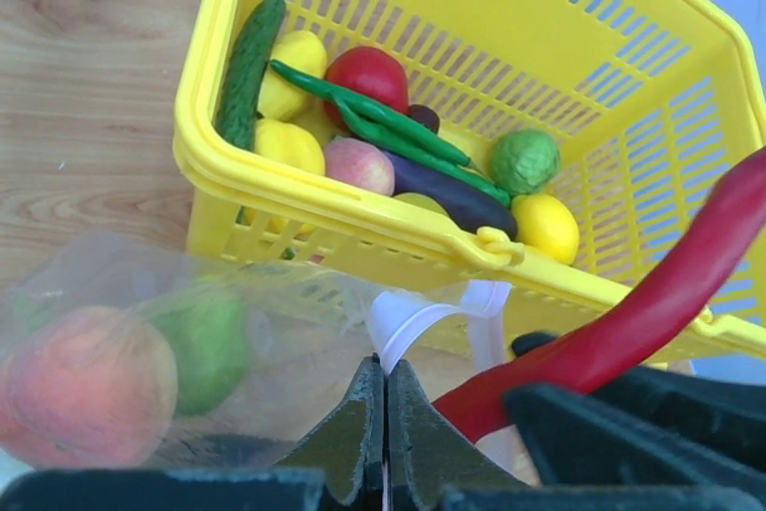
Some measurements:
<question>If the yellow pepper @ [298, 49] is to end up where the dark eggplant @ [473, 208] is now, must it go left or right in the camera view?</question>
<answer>right</answer>
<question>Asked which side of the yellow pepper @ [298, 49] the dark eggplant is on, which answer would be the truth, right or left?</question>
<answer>right</answer>
